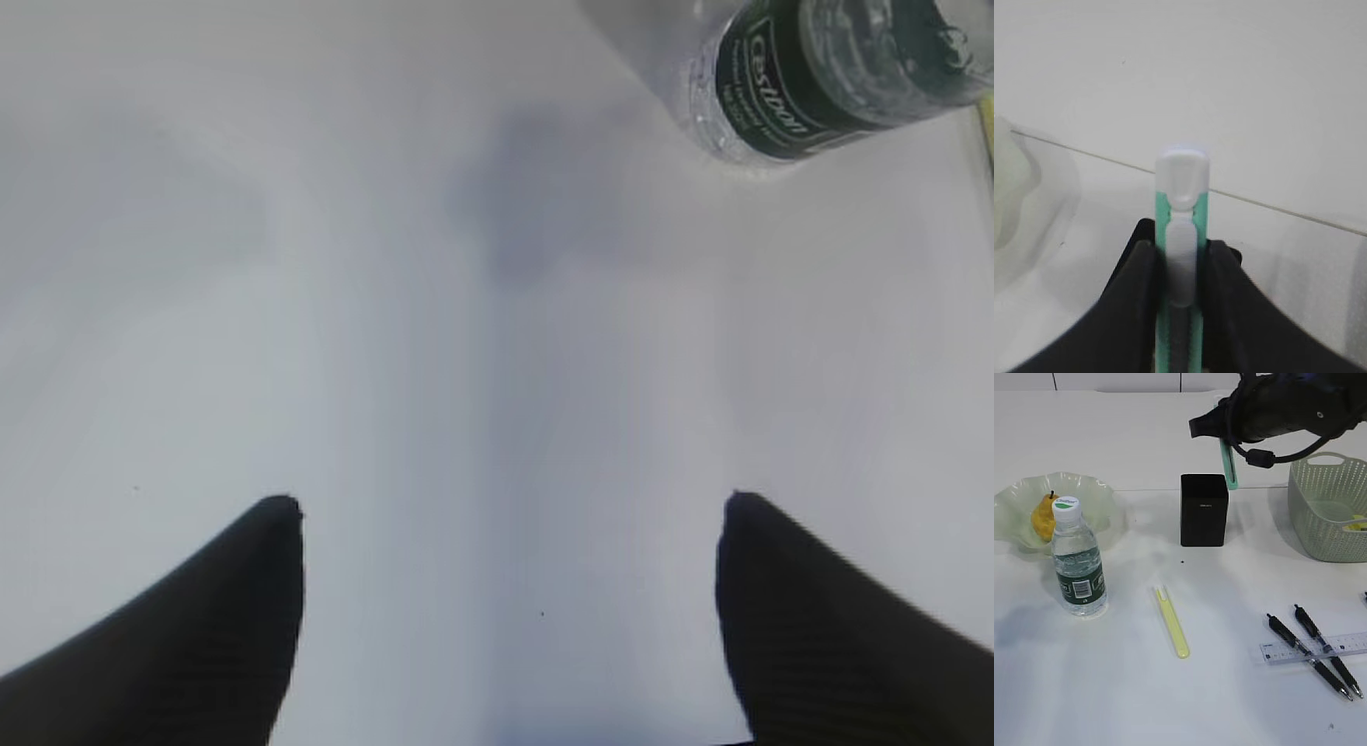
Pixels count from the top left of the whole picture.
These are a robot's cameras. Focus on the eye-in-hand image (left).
> fingers to the bottle @ x=823, y=72 how far
Answer in cm.
17.6
